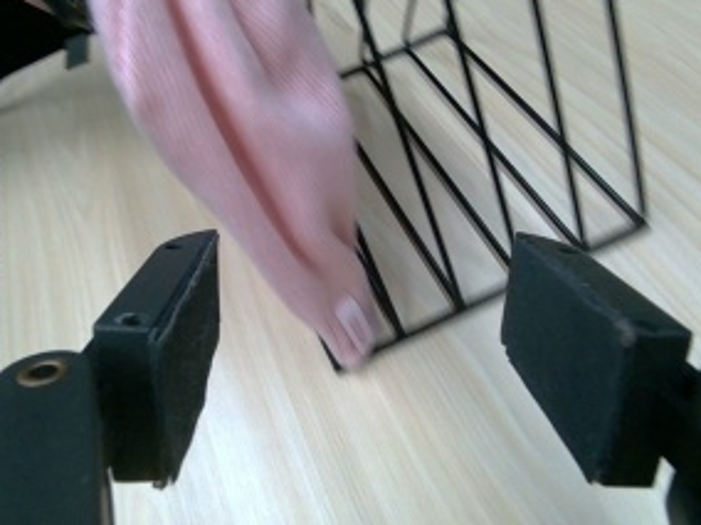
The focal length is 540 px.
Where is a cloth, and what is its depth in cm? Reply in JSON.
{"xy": [220, 67], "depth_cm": 15.1}
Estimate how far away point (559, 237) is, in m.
0.26
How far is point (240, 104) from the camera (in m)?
0.16
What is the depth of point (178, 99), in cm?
14.8
